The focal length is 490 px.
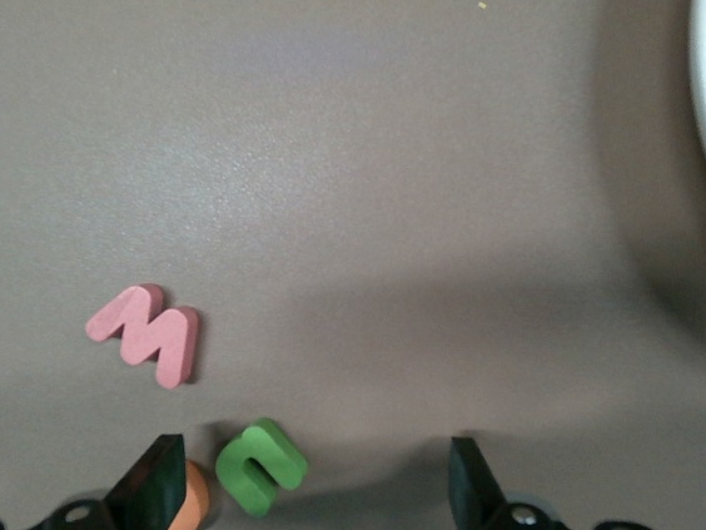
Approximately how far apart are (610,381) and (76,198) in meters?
0.18

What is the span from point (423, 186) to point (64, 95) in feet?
0.40

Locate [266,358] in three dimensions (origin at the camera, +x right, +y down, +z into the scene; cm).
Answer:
(-2.8, 3.0, 15.6)

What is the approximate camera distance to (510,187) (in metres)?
0.15

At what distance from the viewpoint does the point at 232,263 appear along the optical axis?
156 millimetres

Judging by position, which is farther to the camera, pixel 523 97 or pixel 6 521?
pixel 6 521

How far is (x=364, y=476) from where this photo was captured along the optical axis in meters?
0.15

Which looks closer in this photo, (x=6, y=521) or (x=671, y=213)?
(x=671, y=213)

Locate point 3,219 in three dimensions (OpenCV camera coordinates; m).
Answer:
(-0.120, -0.015, 0.165)

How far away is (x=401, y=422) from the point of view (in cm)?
15.2

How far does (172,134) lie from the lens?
0.515 ft

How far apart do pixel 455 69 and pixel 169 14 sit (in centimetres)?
9.3

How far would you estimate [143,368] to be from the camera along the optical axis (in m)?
0.16

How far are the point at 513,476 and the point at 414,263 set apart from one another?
7.3 cm

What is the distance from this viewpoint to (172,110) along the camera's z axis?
0.514ft

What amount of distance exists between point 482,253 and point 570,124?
0.149 ft

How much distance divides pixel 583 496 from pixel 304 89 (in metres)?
0.15

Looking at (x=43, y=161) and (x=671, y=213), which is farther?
(x=43, y=161)

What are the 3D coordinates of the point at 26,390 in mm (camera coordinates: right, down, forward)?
(-113, 44, 166)

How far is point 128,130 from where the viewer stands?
0.16m

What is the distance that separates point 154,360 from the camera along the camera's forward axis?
0.16m
